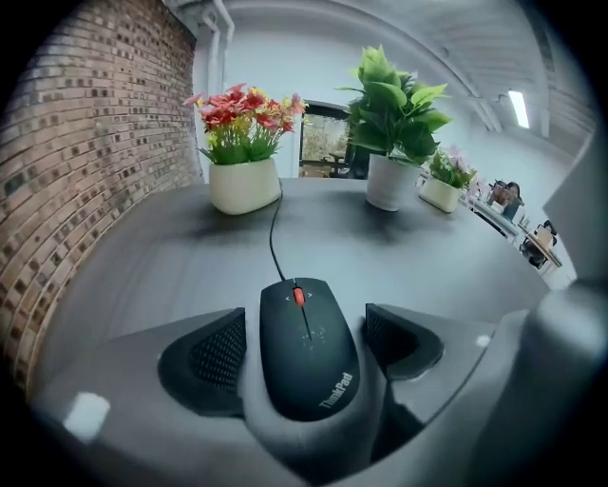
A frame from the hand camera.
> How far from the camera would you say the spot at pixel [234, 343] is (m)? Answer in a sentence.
From where the picture was taken, the spot at pixel [234, 343] is about 0.072m away.
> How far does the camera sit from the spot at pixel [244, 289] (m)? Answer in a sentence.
From the viewpoint of this photo, the spot at pixel [244, 289] is 0.129m away.
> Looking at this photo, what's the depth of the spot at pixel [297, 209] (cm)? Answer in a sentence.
The spot at pixel [297, 209] sits 26.4cm from the camera.
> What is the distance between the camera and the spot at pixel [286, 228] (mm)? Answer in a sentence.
The spot at pixel [286, 228] lies at roughly 212mm from the camera.
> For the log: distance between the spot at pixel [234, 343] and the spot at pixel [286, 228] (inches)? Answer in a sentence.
The estimated distance from the spot at pixel [286, 228] to the spot at pixel [234, 343] is 6.4in.
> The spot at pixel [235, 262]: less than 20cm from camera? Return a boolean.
true
